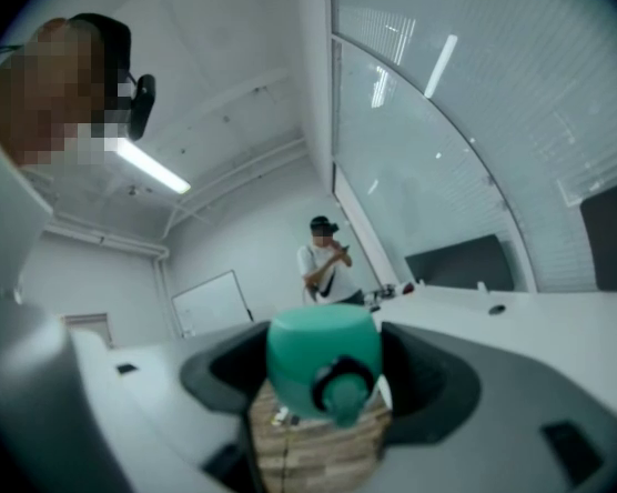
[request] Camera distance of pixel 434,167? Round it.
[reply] Roughly 0.6 m
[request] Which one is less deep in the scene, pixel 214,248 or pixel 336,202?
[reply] Pixel 336,202
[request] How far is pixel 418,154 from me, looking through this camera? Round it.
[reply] Roughly 0.6 m
